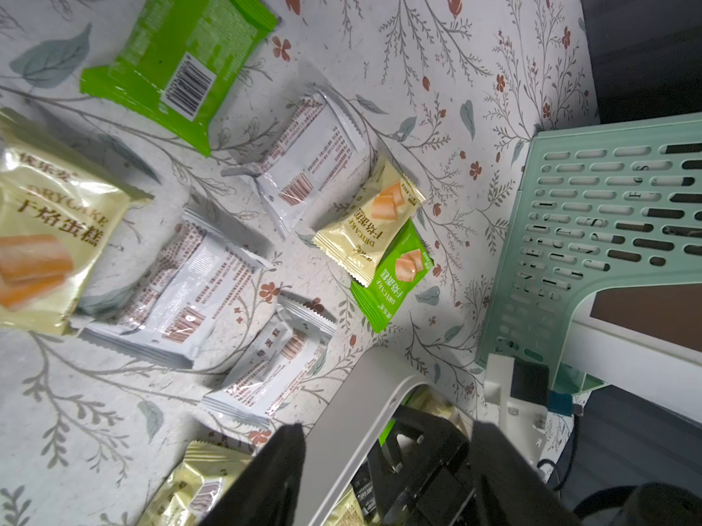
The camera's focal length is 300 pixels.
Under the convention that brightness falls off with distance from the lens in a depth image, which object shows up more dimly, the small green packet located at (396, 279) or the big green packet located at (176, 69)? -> The small green packet.
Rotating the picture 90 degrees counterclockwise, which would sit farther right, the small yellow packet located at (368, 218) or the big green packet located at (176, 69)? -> The small yellow packet.
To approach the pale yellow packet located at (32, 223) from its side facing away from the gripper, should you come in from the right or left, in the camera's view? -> Left.
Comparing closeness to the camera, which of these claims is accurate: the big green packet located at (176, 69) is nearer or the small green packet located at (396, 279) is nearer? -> The big green packet is nearer.
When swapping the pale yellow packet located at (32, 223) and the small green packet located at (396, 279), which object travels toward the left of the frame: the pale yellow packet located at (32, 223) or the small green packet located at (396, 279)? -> The small green packet.
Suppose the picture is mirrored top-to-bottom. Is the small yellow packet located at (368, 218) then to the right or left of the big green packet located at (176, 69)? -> Right.
